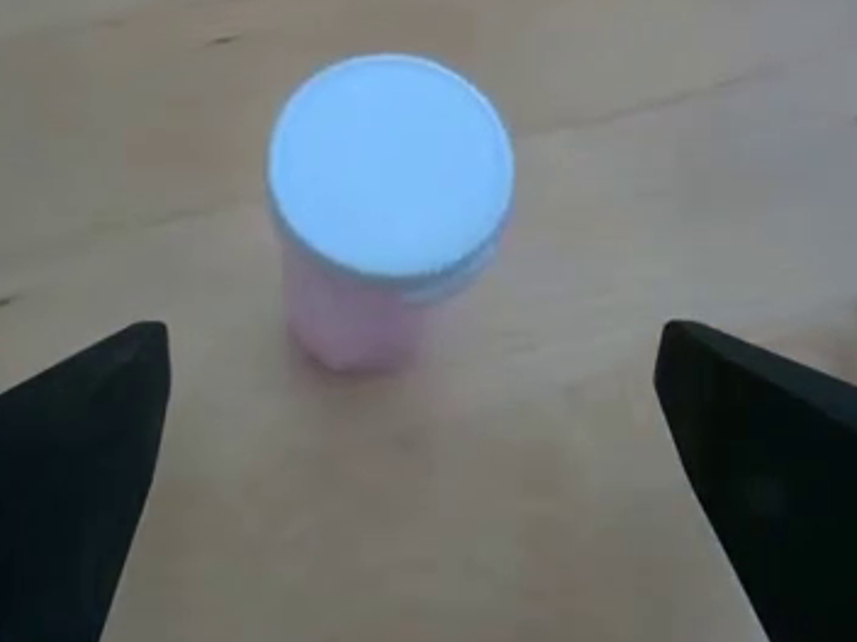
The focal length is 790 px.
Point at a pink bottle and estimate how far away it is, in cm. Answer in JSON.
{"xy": [381, 217], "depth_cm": 8.3}
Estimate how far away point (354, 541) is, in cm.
12.8
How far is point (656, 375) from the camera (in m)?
0.097
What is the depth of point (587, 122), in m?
0.160
